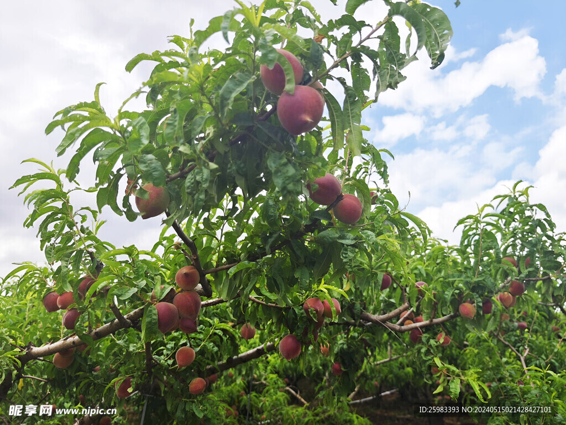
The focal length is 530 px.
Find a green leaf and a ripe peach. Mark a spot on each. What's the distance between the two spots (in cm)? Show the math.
Green leaf: pixel (335, 120), depth ≈ 79.7 cm
Ripe peach: pixel (300, 110), depth ≈ 72.4 cm
Offset in the image plane ≈ 5.5 cm
Depth offset = 79.7 − 72.4 = 7.3 cm
Straight-line distance = √(offset in the image plane² + depth offset²) = √(5.5² + 7.3²) = 9.1 cm
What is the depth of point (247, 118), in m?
0.786
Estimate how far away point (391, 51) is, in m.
0.787
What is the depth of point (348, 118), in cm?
78.8
